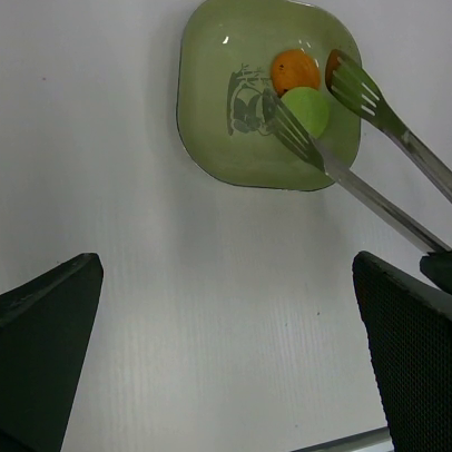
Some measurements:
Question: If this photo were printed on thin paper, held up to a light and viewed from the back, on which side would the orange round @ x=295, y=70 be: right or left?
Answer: left

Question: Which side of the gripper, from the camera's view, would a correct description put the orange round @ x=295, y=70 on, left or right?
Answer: right

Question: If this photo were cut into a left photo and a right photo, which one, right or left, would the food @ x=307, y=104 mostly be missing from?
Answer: left

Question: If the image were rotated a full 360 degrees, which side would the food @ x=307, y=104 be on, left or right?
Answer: right

